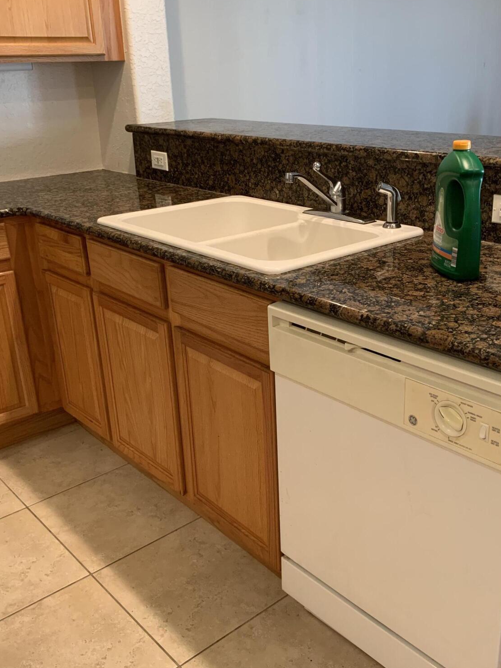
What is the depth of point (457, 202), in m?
1.423
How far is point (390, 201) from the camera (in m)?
1.794
